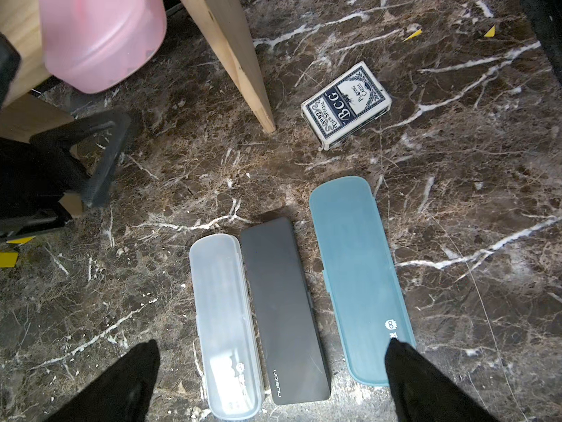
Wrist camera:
the black case seen at (275, 274) camera depth: 0.293 meters
width of the black case seen at (275, 274): 0.071 meters
